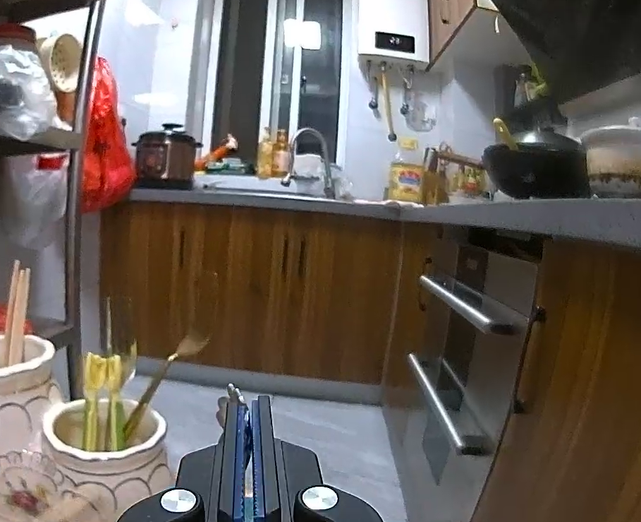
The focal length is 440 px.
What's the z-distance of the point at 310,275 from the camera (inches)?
roughly 64.8 inches
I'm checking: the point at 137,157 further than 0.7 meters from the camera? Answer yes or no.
yes
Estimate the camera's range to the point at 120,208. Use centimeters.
roughly 161.8 centimeters
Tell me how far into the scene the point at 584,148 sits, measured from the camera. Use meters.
roughly 0.743 meters
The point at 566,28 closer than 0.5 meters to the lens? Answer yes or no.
no
